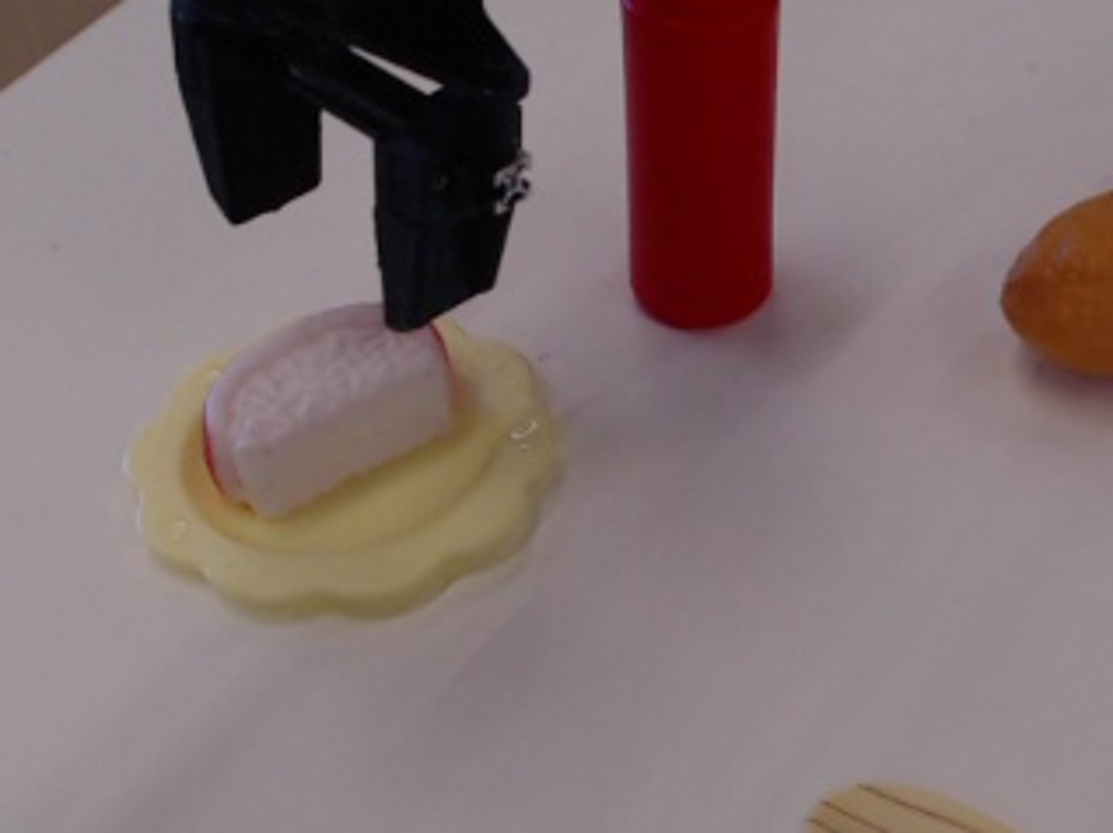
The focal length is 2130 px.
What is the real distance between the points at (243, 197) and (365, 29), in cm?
7.5
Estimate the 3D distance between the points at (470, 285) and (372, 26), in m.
0.063
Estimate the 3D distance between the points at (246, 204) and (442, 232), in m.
0.073
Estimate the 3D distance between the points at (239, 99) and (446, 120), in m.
0.069
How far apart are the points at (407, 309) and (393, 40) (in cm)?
5.8
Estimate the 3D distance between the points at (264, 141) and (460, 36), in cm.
7.6
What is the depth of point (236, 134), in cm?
46.8
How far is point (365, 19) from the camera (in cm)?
42.2
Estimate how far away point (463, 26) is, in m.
0.424
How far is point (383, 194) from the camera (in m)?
0.431
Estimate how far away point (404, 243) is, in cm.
43.5
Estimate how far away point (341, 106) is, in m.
0.442
